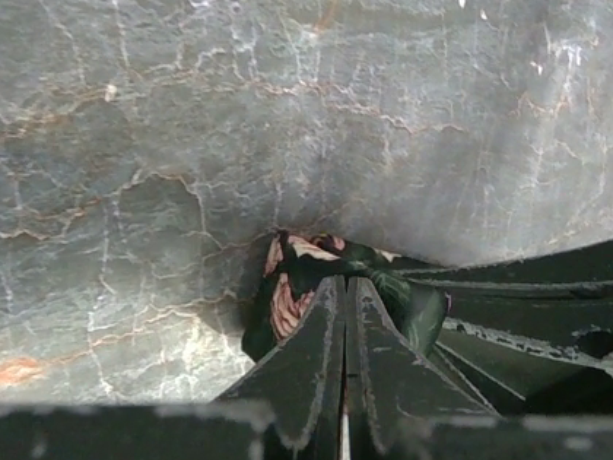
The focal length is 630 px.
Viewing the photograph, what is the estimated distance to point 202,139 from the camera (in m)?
0.156

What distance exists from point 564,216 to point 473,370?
0.154m

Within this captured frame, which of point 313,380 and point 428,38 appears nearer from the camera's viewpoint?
point 313,380

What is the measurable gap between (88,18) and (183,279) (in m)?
0.067

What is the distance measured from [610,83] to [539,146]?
0.206ft

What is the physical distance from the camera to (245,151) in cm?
16.6

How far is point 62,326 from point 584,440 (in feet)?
0.446

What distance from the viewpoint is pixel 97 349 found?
0.156m

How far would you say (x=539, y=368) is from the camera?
16.2cm

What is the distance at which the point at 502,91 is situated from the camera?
0.761 ft

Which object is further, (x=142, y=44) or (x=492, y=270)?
(x=492, y=270)

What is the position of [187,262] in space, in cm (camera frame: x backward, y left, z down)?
(-16.5, 3.0, 0.8)

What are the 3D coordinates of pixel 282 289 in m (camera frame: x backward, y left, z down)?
(-0.171, 0.006, 0.016)

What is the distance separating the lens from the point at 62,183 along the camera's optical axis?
138 millimetres

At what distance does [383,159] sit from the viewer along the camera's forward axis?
200 mm

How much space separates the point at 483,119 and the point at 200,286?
125mm

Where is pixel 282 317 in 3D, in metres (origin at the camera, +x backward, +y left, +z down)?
(-0.168, 0.006, 0.023)

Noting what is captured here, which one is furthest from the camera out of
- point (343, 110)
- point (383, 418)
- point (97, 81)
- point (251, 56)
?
point (343, 110)

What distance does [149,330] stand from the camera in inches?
6.44

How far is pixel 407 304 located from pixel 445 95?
0.287 ft

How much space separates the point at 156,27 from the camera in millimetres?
140

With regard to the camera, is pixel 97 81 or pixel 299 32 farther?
pixel 299 32

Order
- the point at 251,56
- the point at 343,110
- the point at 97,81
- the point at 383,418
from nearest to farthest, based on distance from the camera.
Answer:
1. the point at 383,418
2. the point at 97,81
3. the point at 251,56
4. the point at 343,110
